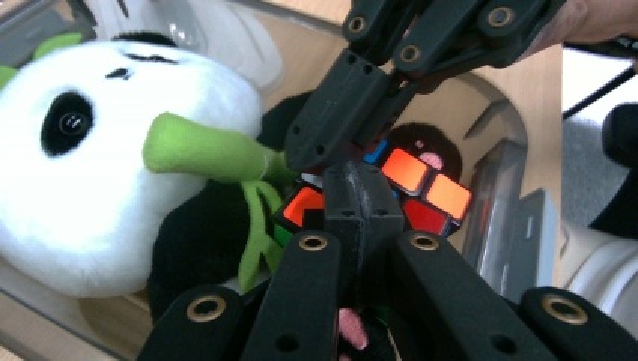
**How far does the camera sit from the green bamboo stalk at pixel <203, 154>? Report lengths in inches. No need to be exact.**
4 inches

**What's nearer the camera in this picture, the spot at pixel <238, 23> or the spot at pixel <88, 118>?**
The spot at pixel <88, 118>

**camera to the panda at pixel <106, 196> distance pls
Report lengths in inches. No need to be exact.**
5 inches

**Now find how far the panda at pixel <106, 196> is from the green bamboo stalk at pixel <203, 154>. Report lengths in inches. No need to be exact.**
2 inches

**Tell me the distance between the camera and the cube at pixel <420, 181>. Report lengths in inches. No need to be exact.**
4 inches

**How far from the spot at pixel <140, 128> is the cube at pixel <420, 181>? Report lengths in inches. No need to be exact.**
4 inches

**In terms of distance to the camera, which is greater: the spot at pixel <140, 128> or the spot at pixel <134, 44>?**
The spot at pixel <134, 44>

